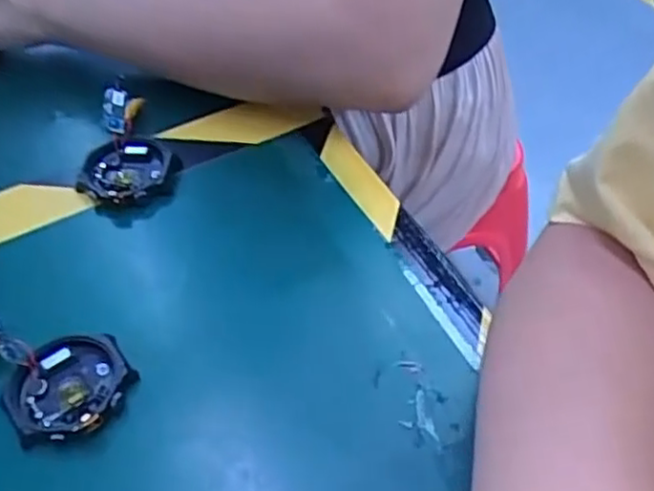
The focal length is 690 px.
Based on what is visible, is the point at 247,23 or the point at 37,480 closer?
the point at 37,480

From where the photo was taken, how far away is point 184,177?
1.320ft

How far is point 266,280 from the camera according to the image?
0.373 meters

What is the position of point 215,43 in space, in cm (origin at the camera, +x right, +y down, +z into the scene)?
(-7.8, -14.1, 48.5)

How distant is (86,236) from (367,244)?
0.156 m

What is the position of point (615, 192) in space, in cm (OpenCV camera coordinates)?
(10.7, -2.0, 25.6)

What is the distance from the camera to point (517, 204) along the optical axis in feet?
2.927

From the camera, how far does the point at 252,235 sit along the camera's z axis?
38.8 cm

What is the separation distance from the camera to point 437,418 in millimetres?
301

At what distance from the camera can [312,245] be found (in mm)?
377

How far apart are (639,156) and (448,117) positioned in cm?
36.6

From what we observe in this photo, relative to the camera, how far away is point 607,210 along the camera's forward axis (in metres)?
0.263

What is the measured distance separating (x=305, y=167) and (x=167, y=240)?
88mm

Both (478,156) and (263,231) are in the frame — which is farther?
(478,156)

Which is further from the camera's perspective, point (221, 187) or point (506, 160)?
point (506, 160)

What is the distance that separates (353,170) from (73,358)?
0.177m

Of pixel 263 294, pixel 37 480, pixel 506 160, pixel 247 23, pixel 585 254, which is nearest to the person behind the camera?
pixel 585 254

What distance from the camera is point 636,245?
25.9 cm

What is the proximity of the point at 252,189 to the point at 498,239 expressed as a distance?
539 millimetres

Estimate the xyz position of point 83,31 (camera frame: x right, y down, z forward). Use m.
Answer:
(-0.186, -0.164, 0.528)

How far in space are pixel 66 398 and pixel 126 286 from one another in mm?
81

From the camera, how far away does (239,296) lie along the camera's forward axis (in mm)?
375

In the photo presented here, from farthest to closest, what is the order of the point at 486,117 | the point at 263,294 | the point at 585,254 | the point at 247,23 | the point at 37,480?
the point at 486,117, the point at 247,23, the point at 263,294, the point at 37,480, the point at 585,254
